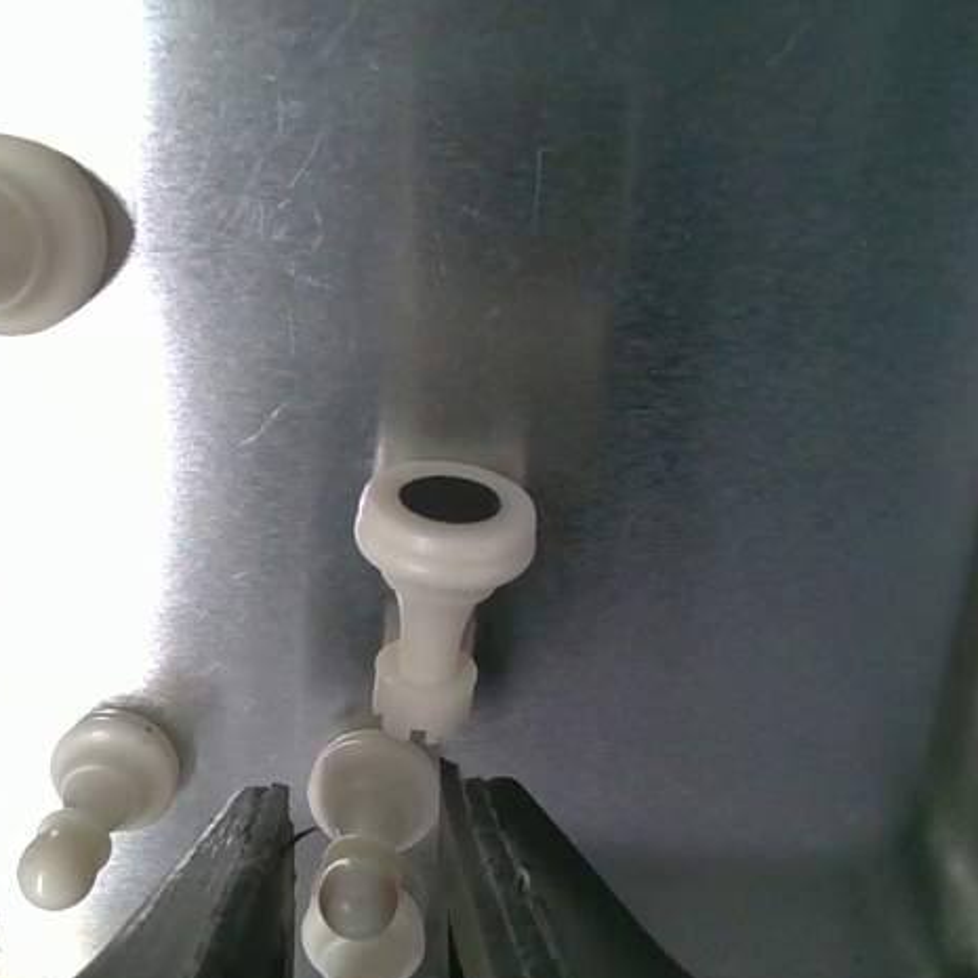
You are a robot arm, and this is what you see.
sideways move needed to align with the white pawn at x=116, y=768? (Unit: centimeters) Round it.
left by 3
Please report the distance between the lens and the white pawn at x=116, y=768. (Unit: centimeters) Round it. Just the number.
11
